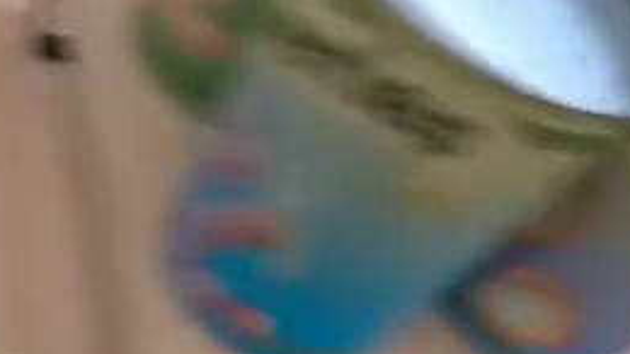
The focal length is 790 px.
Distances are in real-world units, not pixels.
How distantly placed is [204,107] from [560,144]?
113 mm

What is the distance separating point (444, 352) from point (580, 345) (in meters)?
0.035

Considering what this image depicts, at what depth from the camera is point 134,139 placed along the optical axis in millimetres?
214

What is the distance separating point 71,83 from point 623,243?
0.189m

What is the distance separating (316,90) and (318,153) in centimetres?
1.2

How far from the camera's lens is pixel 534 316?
200 millimetres

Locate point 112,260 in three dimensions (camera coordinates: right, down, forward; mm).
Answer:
(-50, 21, 192)

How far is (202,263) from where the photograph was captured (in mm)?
184

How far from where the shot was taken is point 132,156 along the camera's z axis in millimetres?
210

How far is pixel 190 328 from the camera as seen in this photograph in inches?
7.30

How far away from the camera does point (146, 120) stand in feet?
0.721

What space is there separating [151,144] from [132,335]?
5.7cm

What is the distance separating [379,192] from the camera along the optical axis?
0.485 ft

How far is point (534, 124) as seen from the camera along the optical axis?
13.3cm

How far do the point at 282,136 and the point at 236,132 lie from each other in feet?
0.053

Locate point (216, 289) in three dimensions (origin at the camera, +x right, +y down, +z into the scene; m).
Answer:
(-0.023, 0.027, 0.182)

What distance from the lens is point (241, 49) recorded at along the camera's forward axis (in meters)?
0.207

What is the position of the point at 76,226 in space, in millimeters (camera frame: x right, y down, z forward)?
(-75, 16, 241)
